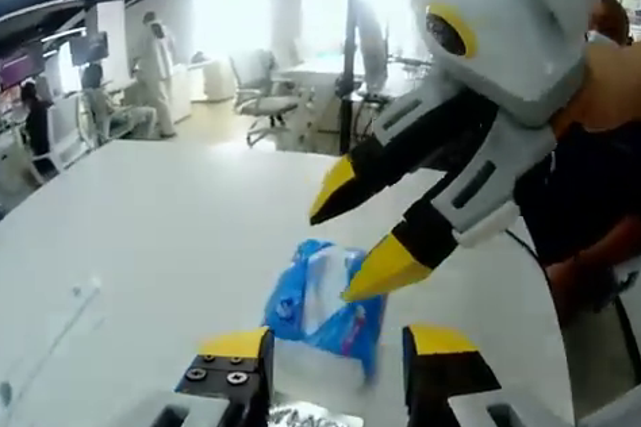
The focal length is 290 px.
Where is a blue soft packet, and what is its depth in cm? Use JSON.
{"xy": [306, 310], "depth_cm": 21.6}
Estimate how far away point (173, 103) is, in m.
3.087
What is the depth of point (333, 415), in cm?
18.6
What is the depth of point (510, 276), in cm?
31.2
